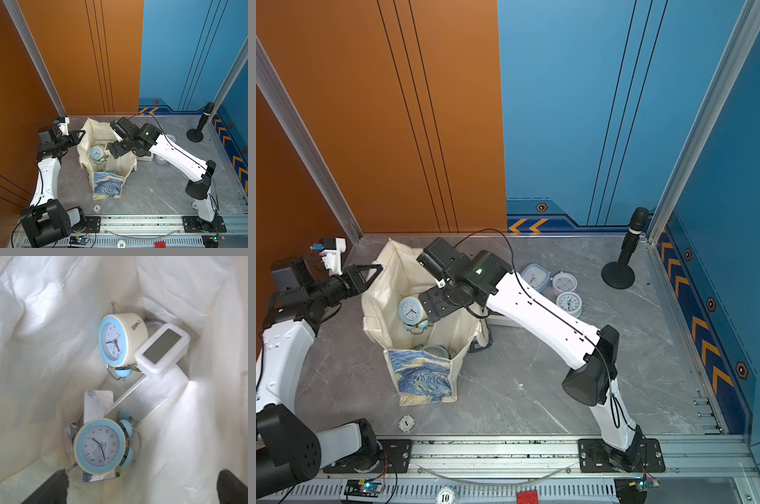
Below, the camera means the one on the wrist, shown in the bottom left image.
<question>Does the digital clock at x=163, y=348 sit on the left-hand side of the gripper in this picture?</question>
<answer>no</answer>
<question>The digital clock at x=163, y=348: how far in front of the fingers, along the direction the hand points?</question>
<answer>~200 millimetres</answer>
